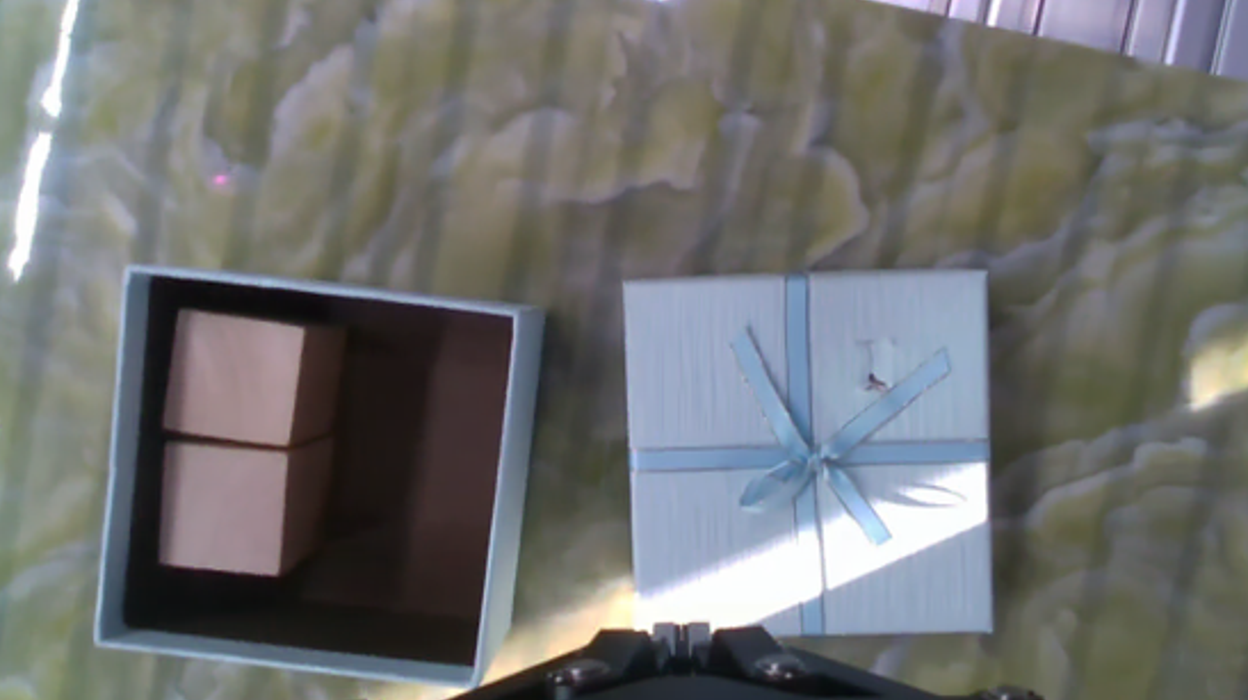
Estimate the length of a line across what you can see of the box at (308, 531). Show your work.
True size ≈ 15.2 cm
Opposite edges: (294, 667), (335, 286)
Size in the image = sqrt((335 - 294)^2 + (667 - 286)^2) = 383 px
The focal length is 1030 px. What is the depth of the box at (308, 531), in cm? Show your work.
Depth = focal length * true size / size in the image = 1030 * 15.2 / 383 = 40.9 cm
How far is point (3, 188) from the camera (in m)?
0.427
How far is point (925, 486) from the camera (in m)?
0.407
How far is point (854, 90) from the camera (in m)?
0.428
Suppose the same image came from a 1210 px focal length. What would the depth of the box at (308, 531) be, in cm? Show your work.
Depth = focal length * true size / size in the image = 1210 * 15.2 / 383 = 48.0 cm
